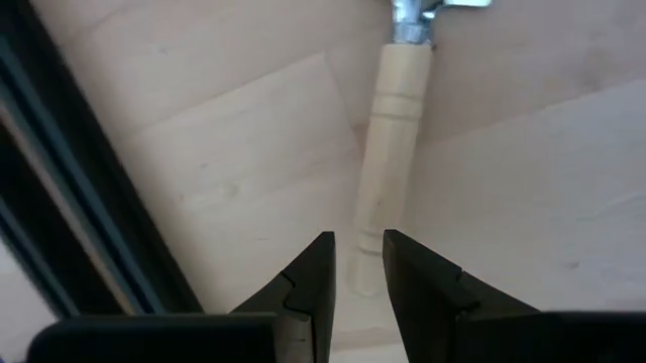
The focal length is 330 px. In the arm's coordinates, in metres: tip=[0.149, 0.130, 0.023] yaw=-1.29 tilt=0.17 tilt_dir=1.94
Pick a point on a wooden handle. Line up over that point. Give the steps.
Wooden handle: pixel (393, 151)
Going straight down, the gripper lands at: (359, 220)
Offset right in the picture ~ 0.011 m
Offset up in the picture ~ 0.026 m
Picture right, in the arm's axes = (cos(yaw), sin(yaw)) = (cos(-1.29), sin(-1.29)) = (0.277, -0.961)
Picture up, in the arm's axes = (-sin(yaw), cos(yaw)) = (0.961, 0.277)
Move = offset right * picture right + offset up * picture up = 0.011 * (0.277, -0.961) + 0.026 * (0.961, 0.277) = (0.028, -0.003) m
Goal = tip + move = (0.149, 0.130) + (0.028, -0.003) = (0.177, 0.127) m
Distance to move = sqrt(0.028**2 + (-0.003)**2) = 0.028 m
Lined up already (within 0.02 m)? 0.028 >= 0.02, so no
